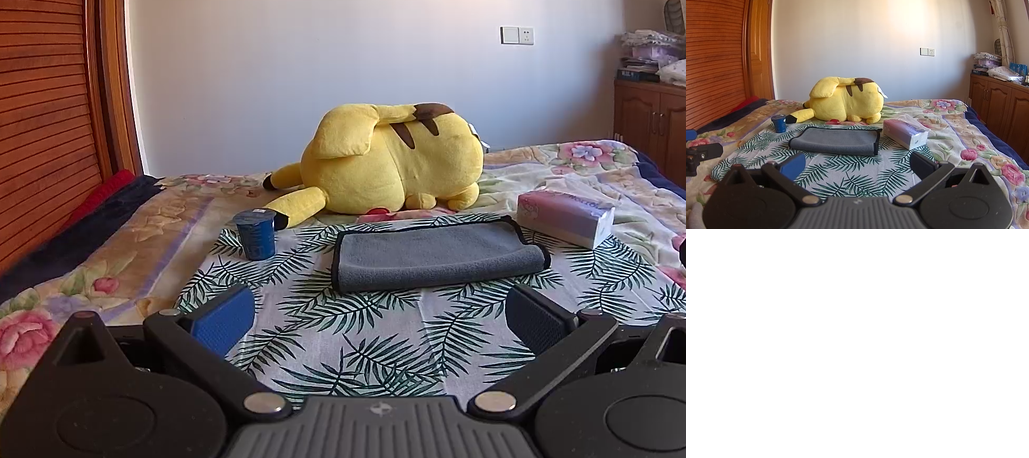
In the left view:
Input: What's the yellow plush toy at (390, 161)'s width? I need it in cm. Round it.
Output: 22cm
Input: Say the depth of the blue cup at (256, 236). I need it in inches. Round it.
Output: 22in
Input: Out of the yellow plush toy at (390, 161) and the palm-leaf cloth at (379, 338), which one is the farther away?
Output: The yellow plush toy
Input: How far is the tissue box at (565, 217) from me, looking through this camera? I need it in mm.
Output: 555mm
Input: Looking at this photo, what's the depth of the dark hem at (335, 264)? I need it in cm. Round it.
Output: 51cm
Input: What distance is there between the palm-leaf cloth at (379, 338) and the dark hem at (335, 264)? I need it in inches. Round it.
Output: 6in
